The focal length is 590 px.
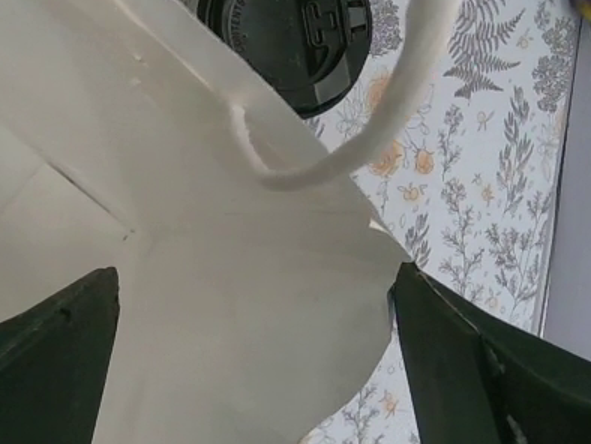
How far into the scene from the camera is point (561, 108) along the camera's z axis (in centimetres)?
52.1

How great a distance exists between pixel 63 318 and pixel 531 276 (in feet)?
1.626

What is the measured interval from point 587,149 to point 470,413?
0.489 m

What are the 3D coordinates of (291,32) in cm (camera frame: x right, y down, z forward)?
(-0.2, -9.2, 28.3)

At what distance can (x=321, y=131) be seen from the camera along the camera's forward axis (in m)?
0.426

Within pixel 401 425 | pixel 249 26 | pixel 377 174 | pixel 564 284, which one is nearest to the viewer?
pixel 249 26

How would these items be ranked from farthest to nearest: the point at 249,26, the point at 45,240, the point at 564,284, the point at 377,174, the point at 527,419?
the point at 564,284, the point at 377,174, the point at 45,240, the point at 249,26, the point at 527,419

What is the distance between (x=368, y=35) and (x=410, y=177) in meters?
0.187

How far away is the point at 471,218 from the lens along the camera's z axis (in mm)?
496

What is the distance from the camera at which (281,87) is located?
0.934 feet

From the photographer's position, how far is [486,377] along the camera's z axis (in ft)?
0.304

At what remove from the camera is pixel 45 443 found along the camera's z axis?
0.100 meters

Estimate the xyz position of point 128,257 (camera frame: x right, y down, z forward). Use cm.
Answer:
(-10.7, 2.2, 37.1)

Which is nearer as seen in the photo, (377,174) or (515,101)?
(377,174)

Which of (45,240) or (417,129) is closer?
(45,240)

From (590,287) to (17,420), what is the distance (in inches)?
20.65

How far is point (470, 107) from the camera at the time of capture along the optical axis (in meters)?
0.479

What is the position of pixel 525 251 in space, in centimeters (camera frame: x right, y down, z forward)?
(20.0, 2.5, 52.6)

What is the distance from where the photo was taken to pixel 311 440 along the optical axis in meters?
0.461

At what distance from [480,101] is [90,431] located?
0.430 meters

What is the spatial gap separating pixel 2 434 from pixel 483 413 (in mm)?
73

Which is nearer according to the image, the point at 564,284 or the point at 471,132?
the point at 471,132

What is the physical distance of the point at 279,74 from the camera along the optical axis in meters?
0.284
